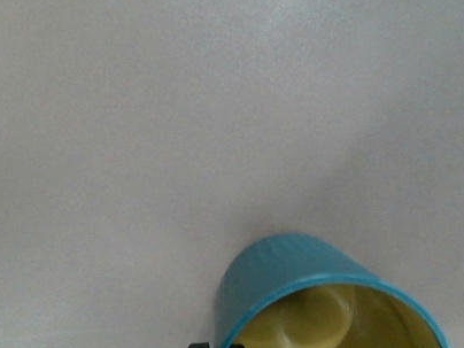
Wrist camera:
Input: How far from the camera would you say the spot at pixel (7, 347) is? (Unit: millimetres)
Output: 235 millimetres
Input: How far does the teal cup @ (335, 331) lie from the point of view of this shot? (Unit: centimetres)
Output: 21.2 centimetres
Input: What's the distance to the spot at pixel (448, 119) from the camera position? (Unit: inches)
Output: 8.6 inches
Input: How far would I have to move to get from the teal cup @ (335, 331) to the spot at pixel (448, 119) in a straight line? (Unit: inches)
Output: 4.7 inches
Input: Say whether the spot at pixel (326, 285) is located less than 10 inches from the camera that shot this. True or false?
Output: True
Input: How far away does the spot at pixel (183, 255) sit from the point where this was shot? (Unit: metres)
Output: 0.228 metres
